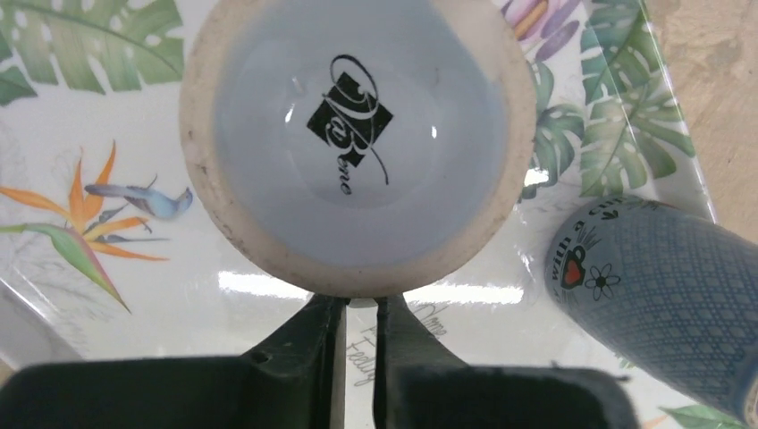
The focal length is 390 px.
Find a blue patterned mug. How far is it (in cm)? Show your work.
Location: (651, 272)
Edge pixels: (639, 366), (711, 222)
Size in the image = √((711 - 639)² + (366 - 222)²) = 161 px
True size ≈ 6.0 cm
Depth = focal length · true size / size in the image = 390 · 6.0 / 161 = 14.5 cm
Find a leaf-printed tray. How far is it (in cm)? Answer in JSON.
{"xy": [130, 283], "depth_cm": 17.8}
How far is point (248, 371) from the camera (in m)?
0.037
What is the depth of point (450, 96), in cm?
10.0
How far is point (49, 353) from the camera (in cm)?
18.2
